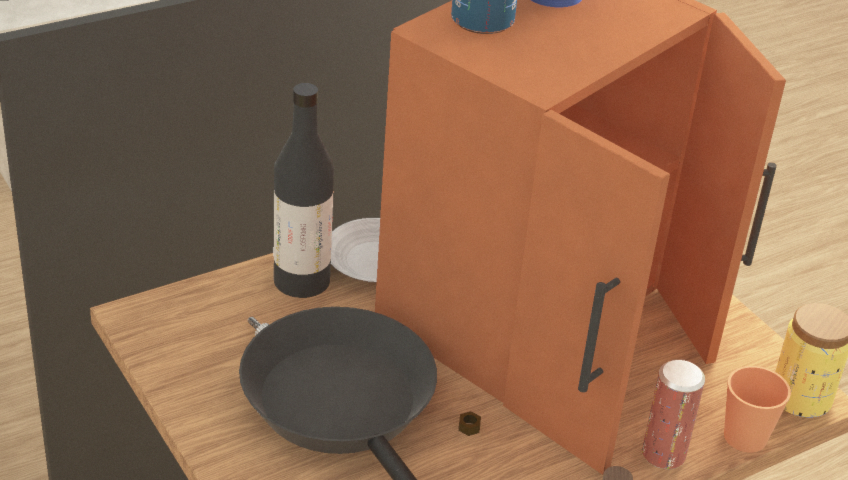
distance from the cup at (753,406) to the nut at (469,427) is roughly 0.3 m
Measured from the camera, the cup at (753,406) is 1.7 m away.
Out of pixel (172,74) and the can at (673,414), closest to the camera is the can at (673,414).
